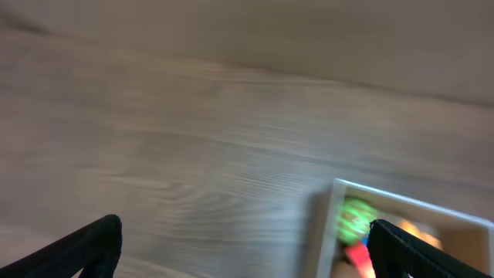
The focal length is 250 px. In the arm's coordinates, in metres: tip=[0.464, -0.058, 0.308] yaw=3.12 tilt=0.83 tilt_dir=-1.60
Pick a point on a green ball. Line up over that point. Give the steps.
Green ball: pixel (355, 218)
Spot straight below the gripper: (246, 235)
Error right in the picture ≈ 0.147 m
Error up in the picture ≈ 0.021 m
Picture right, in the arm's axes = (cos(yaw), sin(yaw)) = (cos(3.12), sin(3.12)) = (-1.000, 0.022)
Picture up, in the arm's axes = (-sin(yaw), cos(yaw)) = (-0.022, -1.000)
Move = error right · picture right + error up · picture up = 0.147 · (-1.000, 0.022) + 0.021 · (-0.022, -1.000) = (-0.147, -0.018) m
Goal = tip + move = (0.464, -0.058) + (-0.147, -0.018) = (0.317, -0.076) m
Distance to move = √((-0.147)² + (-0.018)²) = 0.148 m
Already lined up (within 0.02 m)? 0.148 ≥ 0.02, so no
